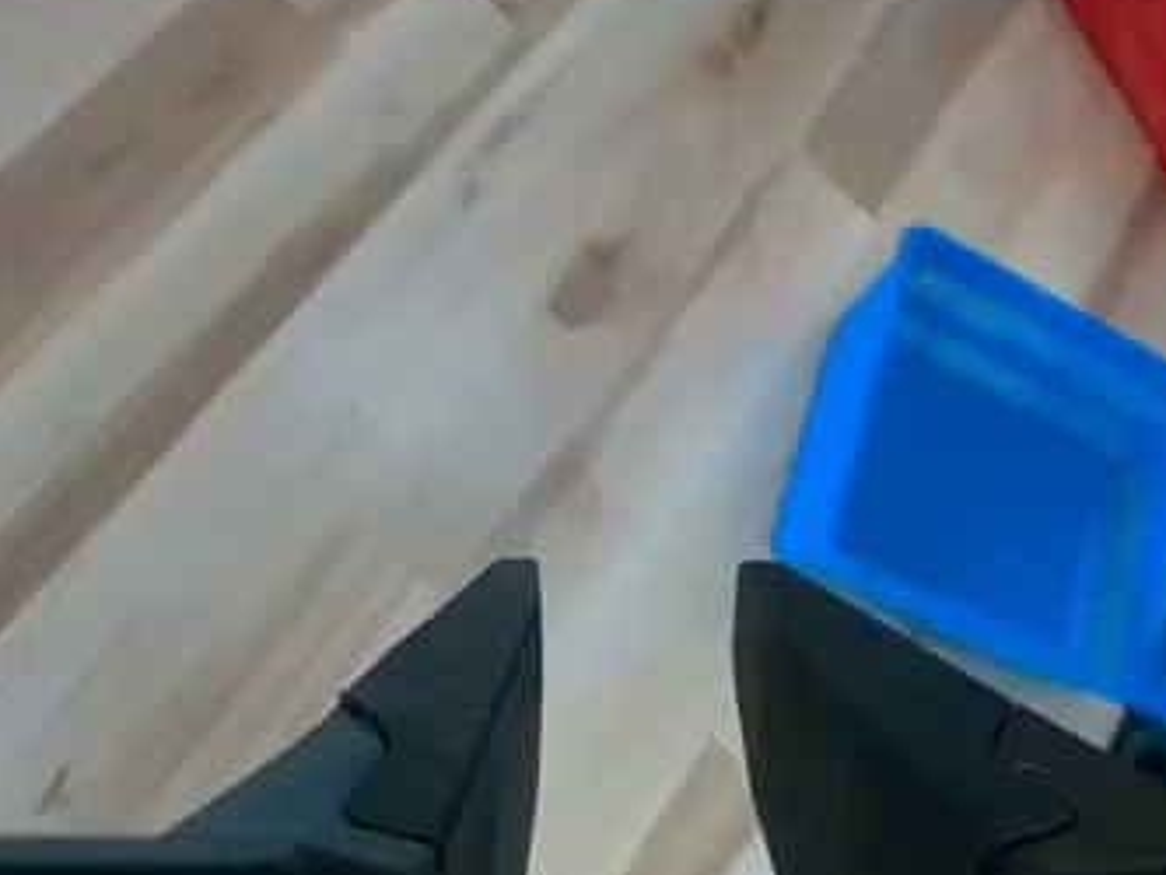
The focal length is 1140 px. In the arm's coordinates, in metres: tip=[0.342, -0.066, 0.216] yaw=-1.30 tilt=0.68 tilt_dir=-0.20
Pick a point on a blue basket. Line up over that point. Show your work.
Blue basket: at (1020, 481)
Going straight down, the gripper lands at: (310, 672)
Error right in the picture ~ 0.252 m
Error up in the picture ~ 0.069 m
Picture right, in the arm's axes = (cos(yaw), sin(yaw)) = (cos(-1.30), sin(-1.30)) = (0.267, -0.964)
Picture up, in the arm's axes = (-sin(yaw), cos(yaw)) = (0.964, 0.267)
Move = error right * picture right + error up * picture up = 0.252 * (0.267, -0.964) + 0.069 * (0.964, 0.267) = (0.134, -0.225) m
Target = tip + move = (0.342, -0.066) + (0.134, -0.225) = (0.476, -0.291) m
Distance to move = sqrt(0.134**2 + (-0.225)**2) = 0.262 m
Lined up before the move (within 0.02 m)? 0.262 >= 0.02, so no
